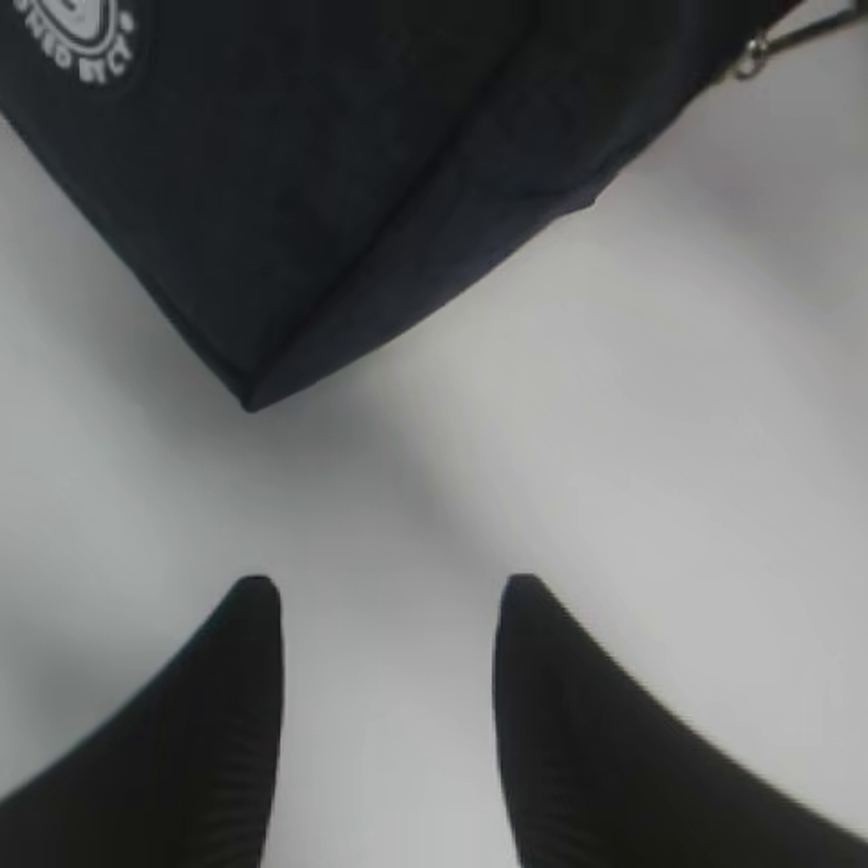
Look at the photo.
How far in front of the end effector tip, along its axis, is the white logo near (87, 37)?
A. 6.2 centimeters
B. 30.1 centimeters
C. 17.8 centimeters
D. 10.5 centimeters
A.
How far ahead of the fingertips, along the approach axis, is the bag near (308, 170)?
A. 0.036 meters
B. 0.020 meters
A.
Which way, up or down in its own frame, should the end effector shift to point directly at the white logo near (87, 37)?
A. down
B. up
B.
